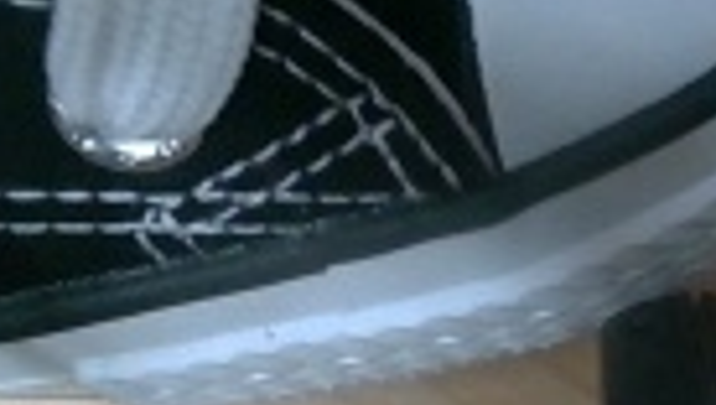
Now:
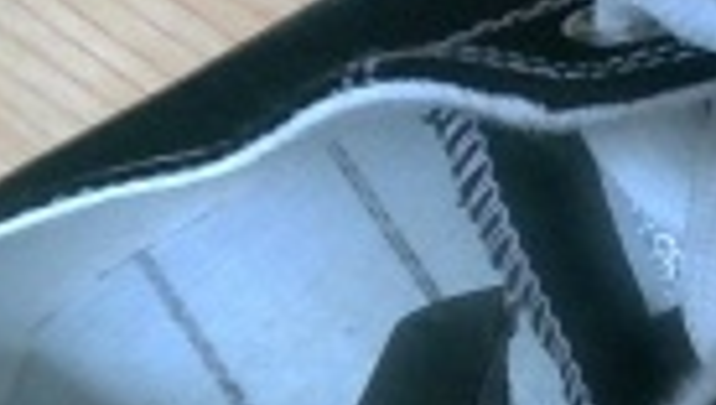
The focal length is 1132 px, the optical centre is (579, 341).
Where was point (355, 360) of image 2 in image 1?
out of view
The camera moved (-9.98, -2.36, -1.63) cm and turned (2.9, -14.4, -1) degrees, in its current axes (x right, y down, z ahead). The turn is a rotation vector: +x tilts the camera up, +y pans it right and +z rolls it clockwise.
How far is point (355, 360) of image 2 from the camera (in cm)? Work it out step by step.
In image 1: out of view, so can't triangulate
Depth by eye ≈ 15.5 cm
